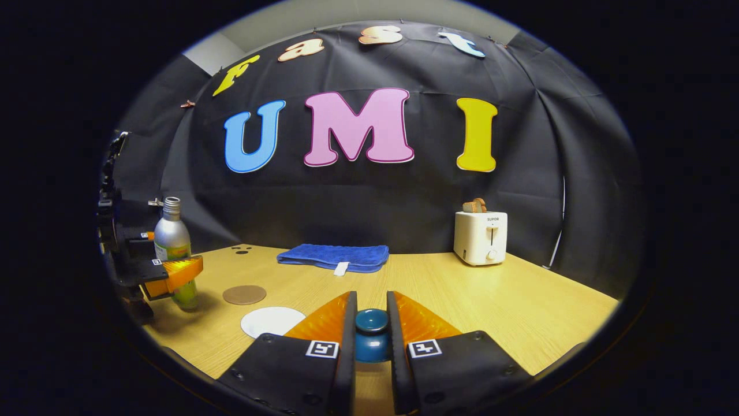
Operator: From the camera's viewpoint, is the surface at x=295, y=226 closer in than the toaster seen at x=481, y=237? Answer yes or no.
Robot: no
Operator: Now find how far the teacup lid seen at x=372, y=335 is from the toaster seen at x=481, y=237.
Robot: 45.4 centimeters
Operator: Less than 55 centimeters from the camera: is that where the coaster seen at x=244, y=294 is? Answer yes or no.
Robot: yes
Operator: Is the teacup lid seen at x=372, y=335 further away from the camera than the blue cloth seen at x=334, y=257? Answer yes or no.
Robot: no
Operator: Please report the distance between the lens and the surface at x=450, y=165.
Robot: 57.7 centimeters
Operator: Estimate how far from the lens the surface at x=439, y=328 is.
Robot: 8.0 centimeters
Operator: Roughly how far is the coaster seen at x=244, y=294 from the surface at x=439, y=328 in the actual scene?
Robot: 38.7 centimeters
